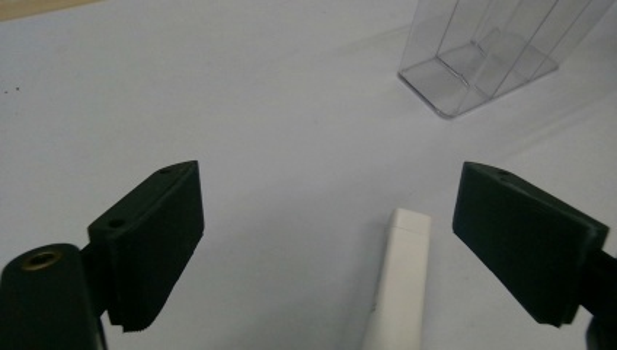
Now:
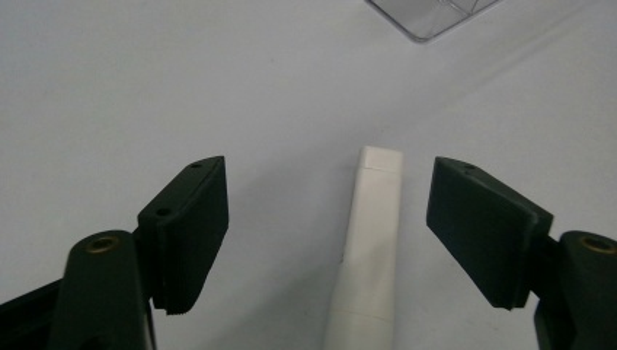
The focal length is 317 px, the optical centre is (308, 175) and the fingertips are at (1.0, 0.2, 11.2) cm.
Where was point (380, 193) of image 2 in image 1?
[410, 251]
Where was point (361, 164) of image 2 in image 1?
[393, 223]
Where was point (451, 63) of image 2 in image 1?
[474, 139]
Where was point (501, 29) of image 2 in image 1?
[518, 114]
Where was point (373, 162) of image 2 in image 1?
[404, 223]
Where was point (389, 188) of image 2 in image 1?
[418, 246]
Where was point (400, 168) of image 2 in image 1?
[429, 230]
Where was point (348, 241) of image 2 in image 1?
[380, 290]
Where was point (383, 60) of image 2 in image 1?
[413, 131]
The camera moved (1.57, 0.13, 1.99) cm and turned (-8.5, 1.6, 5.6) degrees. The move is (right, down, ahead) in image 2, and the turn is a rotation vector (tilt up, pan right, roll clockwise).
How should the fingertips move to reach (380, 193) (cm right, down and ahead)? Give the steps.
In image 1: (410, 251)
Lens distortion: small
With the camera's turn undone = (410, 251) rotated by (8.5, -1.6, -5.6) degrees = (403, 193)
Parallax in x = 403 − 380 = 23 px
Pixels from centre = 403 − 308 = 95 px
Depth = (focal length × move right − pixels from centre × move ahead) / parallax = (317 × 1.57 − 95 × 1.99) / 23 = (497.69 − 189.05) / 23 = 308.64 / 23 = 13.4 cm
Right of the camera = (x − centre x) × depth / focal length = (380 − 308) × 13.4 / 317 = 3.0 cm
Down from the camera = (y − centre y) × depth / focal length = (193 − 175) × 13.4 / 317 = 0.8 cm
Offset = (right, down, depth) − fingertips = (3.0, 0.8, 13.4) − (1.0, 0.2, 11.2) = (2.0, 0.6, 2.2) cm
Would closing now pinch that exact spot? no
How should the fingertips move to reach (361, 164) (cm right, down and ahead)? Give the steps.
In image 1: (393, 223)
Lens distortion: small
With the camera's turn undone = (393, 223) rotated by (8.5, -1.6, -5.6) degrees = (385, 168)
Parallax in x = 385 − 361 = 24 px
Pixels from centre = 385 − 308 = 77 px
Depth = (focal length × move right − pixels from centre × move ahead) / parallax = (317 × 1.57 − 77 × 1.99) / 24 = (497.69 − 153.23) / 24 = 344.46 / 24 = 14.4 cm
Right of the camera = (x − centre x) × depth / focal length = (361 − 308) × 14.4 / 317 = 2.4 cm
Down from the camera = (y − centre y) × depth / focal length = (164 − 175) × 14.4 / 317 = -0.5 cm
Offset = (right, down, depth) − fingertips = (2.4, -0.5, 14.4) − (1.0, 0.2, 11.2) = (1.4, -0.7, 3.2) cm
Would closing now pinch that exact spot? no
